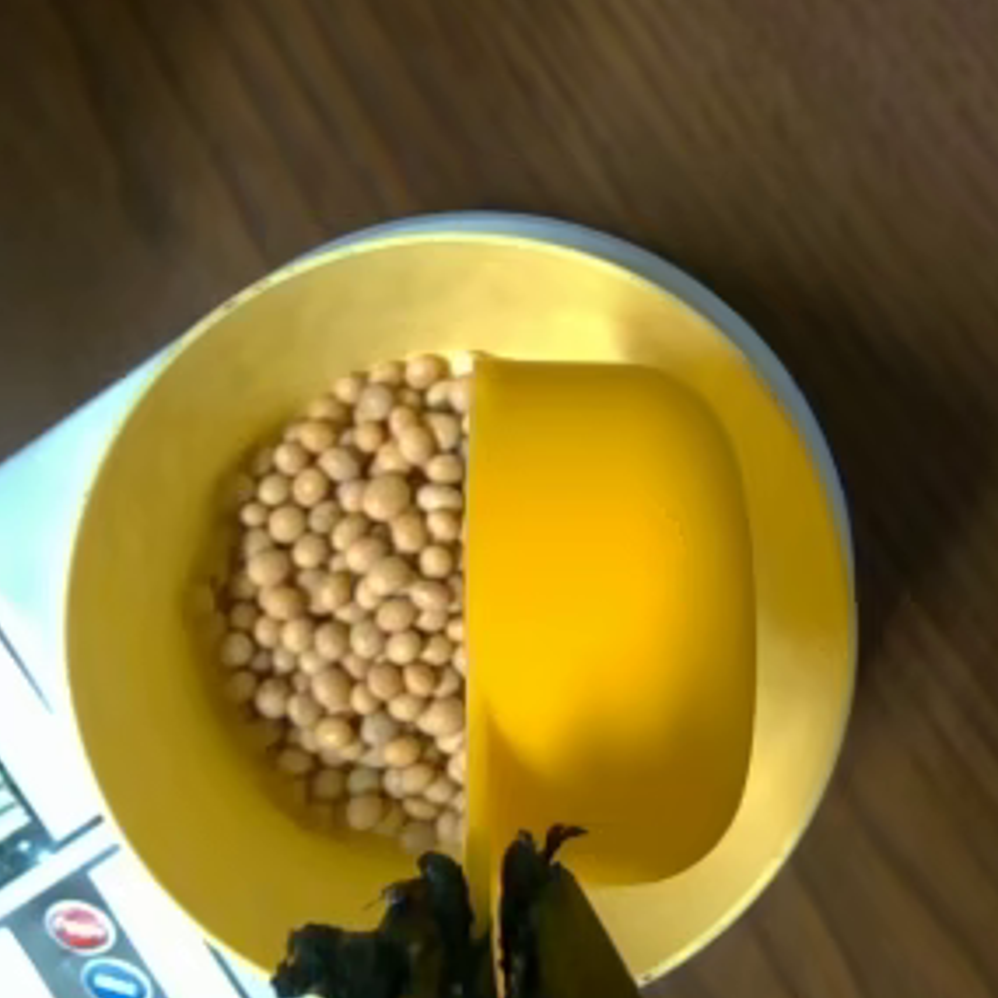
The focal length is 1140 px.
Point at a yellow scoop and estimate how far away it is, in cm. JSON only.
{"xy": [614, 611], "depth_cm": 10.9}
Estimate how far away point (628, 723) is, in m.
0.108
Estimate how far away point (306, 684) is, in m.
0.205
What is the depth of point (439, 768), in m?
0.204
